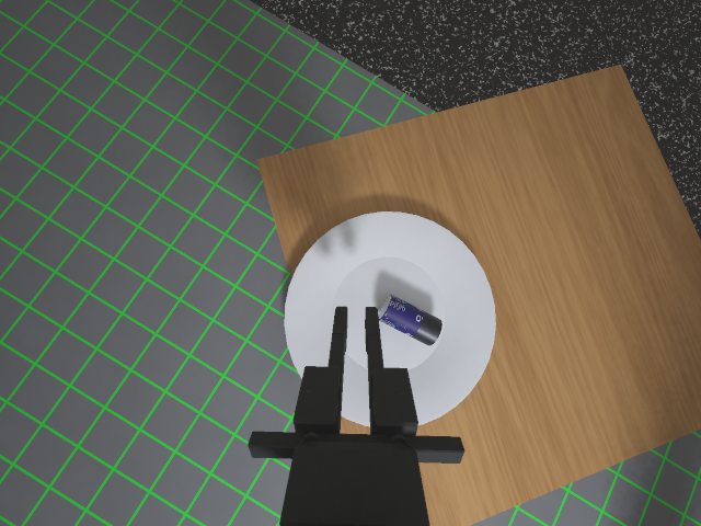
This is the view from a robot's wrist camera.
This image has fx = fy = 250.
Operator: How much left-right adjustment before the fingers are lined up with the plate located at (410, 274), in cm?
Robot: Right 5.2 centimetres
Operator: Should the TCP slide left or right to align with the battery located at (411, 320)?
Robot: Right
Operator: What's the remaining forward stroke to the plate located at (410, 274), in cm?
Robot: 7.2 centimetres
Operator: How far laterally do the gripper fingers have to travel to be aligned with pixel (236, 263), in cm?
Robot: Left 11.6 centimetres
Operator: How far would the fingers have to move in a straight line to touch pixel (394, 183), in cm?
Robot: 14.9 centimetres
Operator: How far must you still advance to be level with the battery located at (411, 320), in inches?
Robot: 1.1 inches
